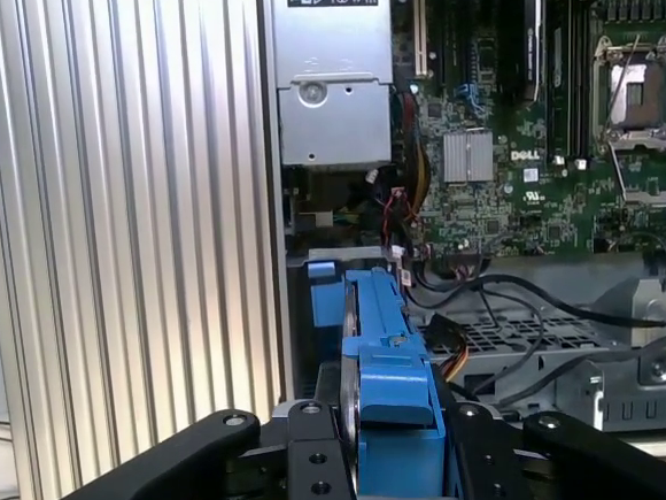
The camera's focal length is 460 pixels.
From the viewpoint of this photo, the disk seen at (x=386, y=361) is 5 inches away.
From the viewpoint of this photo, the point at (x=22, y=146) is 17 inches away.
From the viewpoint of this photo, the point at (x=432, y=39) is 15 inches away.
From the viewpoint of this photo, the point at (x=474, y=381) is 14 inches away.
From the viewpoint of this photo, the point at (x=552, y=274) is 17 inches away.
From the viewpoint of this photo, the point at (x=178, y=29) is 16 inches away.
